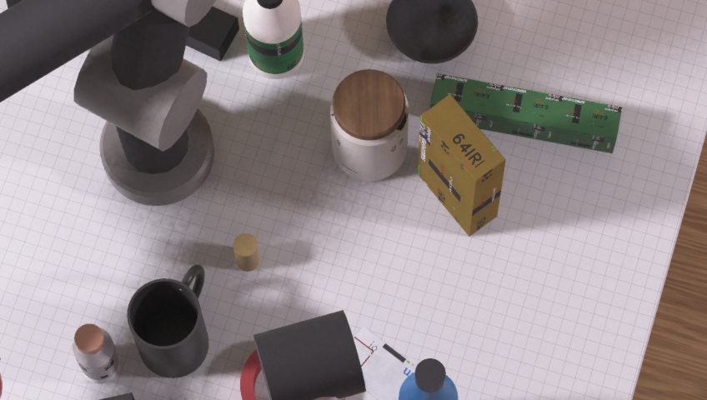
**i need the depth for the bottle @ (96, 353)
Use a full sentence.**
The camera is separated from the bottle @ (96, 353) by 2.25 m.

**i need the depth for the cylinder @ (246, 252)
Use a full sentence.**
The camera is separated from the cylinder @ (246, 252) by 2.32 m.

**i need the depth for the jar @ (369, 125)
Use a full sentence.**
The camera is separated from the jar @ (369, 125) by 2.28 m.

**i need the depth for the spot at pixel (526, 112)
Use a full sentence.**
The camera is separated from the spot at pixel (526, 112) by 2.38 m.

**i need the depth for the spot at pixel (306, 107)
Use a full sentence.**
The camera is separated from the spot at pixel (306, 107) by 2.43 m.

